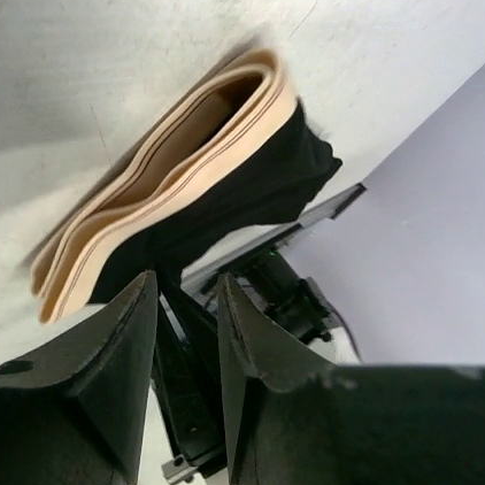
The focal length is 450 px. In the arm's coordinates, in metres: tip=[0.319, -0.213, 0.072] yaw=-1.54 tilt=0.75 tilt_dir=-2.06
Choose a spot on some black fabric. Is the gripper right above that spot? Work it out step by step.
Black fabric: pixel (271, 187)
Spot straight below the gripper: (87, 152)
Offset right in the image ≈ 0.094 m
Offset up in the image ≈ -0.126 m
Image right, in the arm's axes = (cos(yaw), sin(yaw)) = (cos(-1.54), sin(-1.54)) = (0.031, -1.000)
Image up, in the arm's axes = (-sin(yaw), cos(yaw)) = (1.000, 0.031)
Move = offset right · image right + offset up · image up = 0.094 · (0.031, -1.000) + (-0.126) · (1.000, 0.031) = (-0.123, -0.098) m
Goal = tip + move = (0.319, -0.213) + (-0.123, -0.098) = (0.196, -0.311) m
Length of the move = √((-0.123)² + (-0.098)²) = 0.157 m
Lined up (within 0.02 m)? 0.157 ≥ 0.02, so no
